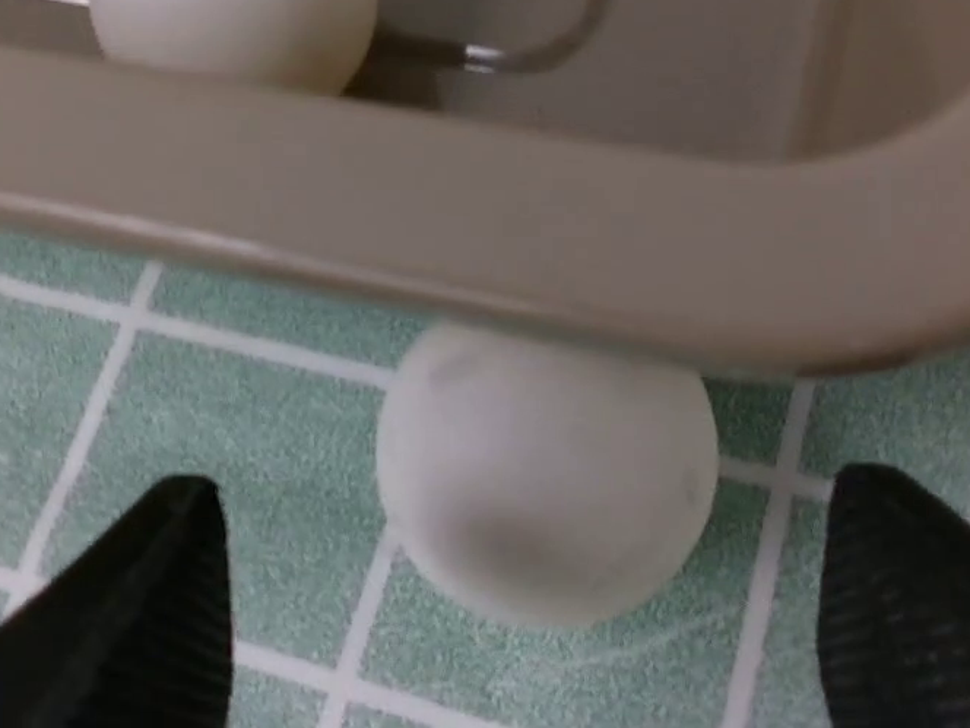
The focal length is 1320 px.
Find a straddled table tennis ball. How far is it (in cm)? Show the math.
Location: (547, 445)
Opposite edges: (377, 454), (707, 517)
Size in pixels = √((707 - 377)² + (517 - 454)²) = 336 px
Actual size ≈ 3.7 cm
Depth = focal length × actual size / size in pixels = 1320 × 3.7 / 336 = 14.5 cm
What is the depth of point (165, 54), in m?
0.173
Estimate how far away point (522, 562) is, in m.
0.142
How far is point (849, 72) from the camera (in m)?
0.183
